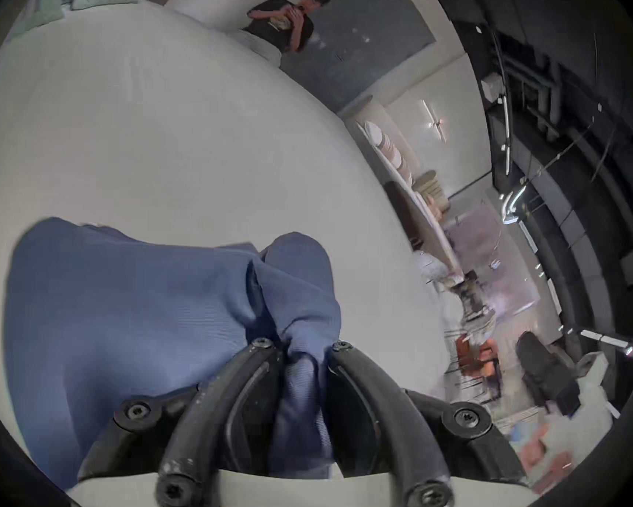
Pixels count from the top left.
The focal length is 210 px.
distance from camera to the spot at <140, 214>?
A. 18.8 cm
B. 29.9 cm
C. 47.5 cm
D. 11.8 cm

D

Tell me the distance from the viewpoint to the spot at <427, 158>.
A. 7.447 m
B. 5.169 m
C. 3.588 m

C

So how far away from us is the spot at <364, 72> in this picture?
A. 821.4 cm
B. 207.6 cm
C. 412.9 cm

B

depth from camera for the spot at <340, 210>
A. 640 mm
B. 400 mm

B

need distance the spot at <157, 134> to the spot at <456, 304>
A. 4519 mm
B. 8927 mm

A

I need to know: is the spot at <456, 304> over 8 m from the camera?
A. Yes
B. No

B

